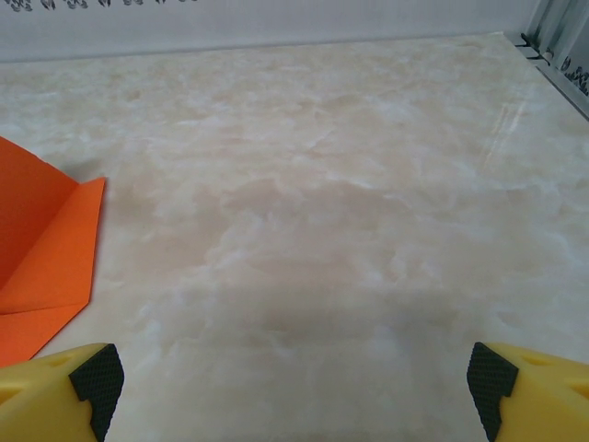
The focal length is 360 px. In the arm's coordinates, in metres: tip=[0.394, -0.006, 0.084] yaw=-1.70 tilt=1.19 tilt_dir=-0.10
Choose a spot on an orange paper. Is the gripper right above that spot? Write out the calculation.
Orange paper: at (50, 212)
Spot straight below the gripper: (307, 432)
Offset right in the picture ≈ -0.160 m
Offset up in the picture ≈ 0.124 m
Picture right, in the arm's axes = (cos(yaw), sin(yaw)) = (cos(-1.70), sin(-1.70)) = (-0.129, -0.992)
Picture up, in the arm's axes = (-sin(yaw), cos(yaw)) = (0.992, -0.129)
Move = offset right · picture right + offset up · picture up = -0.160 · (-0.129, -0.992) + 0.124 · (0.992, -0.129) = (0.144, 0.143) m
Target = tip + move = (0.394, -0.006) + (0.144, 0.143) = (0.538, 0.137) m
Distance to move = √(0.144² + 0.143²) = 0.203 m
Lined up (within 0.02 m)? 0.203 ≥ 0.02, so no
